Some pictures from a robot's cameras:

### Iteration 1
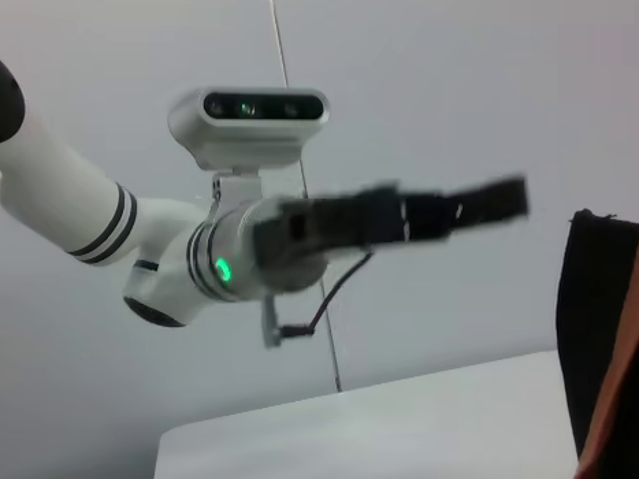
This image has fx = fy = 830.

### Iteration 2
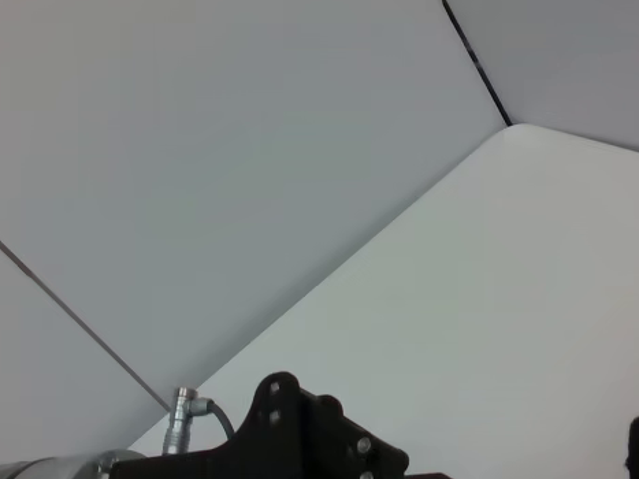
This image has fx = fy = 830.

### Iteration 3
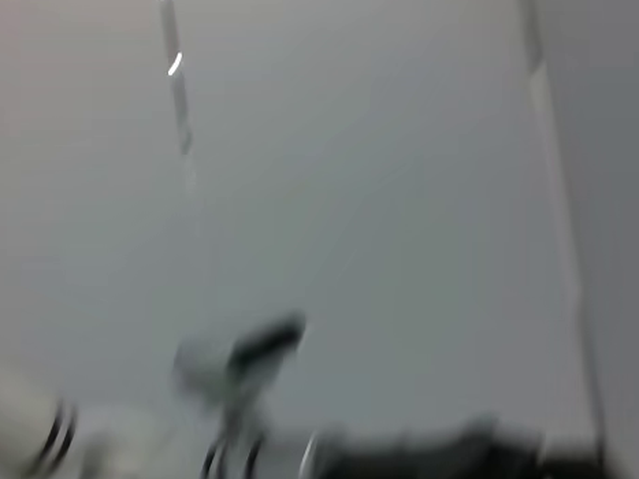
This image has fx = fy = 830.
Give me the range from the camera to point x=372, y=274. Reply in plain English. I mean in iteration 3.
I'd say 35.2 in.
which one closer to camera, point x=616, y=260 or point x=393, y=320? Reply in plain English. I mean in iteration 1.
Point x=616, y=260 is closer.
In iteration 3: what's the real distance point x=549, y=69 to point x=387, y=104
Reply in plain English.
Just about 7.9 in.
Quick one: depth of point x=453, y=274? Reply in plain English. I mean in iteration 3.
36.0 in, roughly.
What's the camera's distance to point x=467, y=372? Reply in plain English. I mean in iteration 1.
Its depth is about 32.8 in.
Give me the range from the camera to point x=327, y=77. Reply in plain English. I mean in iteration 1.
Approximately 32.5 in.
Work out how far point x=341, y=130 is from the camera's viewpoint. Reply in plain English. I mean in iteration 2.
Around 27.9 in.
